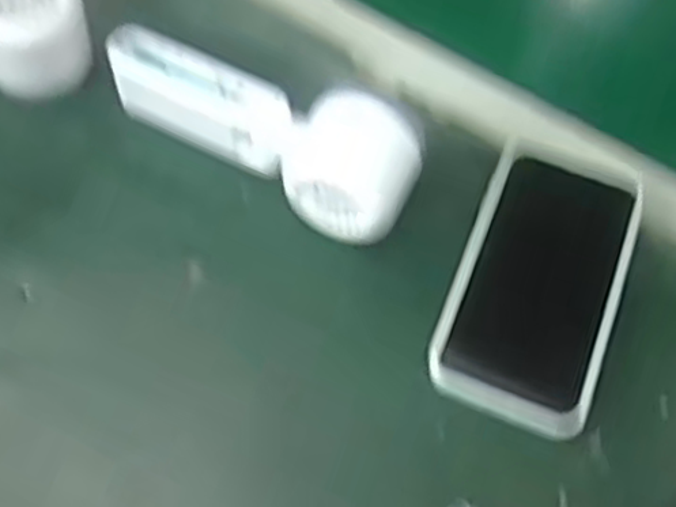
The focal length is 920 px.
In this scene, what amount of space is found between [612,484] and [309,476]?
0.449 feet

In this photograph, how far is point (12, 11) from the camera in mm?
455

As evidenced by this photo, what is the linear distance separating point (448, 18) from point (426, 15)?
0.062 feet

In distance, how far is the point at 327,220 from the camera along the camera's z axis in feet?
1.49

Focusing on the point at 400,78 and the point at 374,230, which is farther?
the point at 400,78

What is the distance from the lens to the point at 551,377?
447 mm

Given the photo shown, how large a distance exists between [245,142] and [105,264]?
9.4cm

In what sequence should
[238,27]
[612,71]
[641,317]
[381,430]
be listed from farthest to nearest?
[612,71], [238,27], [641,317], [381,430]

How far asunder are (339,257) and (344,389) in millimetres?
67

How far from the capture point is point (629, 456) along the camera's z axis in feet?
1.44

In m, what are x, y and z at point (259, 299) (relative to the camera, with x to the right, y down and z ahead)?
(-0.040, 0.023, 0.455)

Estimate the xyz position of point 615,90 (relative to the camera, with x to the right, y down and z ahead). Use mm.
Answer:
(226, -134, 760)

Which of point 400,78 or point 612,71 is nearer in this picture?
point 400,78

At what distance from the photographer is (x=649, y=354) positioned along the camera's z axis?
0.47 metres

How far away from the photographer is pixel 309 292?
1.502ft

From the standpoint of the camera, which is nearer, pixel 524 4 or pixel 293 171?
pixel 293 171

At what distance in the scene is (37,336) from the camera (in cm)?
43.0

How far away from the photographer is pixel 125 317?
1.452ft

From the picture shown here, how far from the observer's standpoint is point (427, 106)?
1.662 feet

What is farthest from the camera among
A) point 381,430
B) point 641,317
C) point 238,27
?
point 238,27

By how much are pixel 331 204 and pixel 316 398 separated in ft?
0.31

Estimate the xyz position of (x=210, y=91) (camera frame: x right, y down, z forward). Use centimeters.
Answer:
(-6.6, -8.4, 46.6)

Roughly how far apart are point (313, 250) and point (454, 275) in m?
0.07
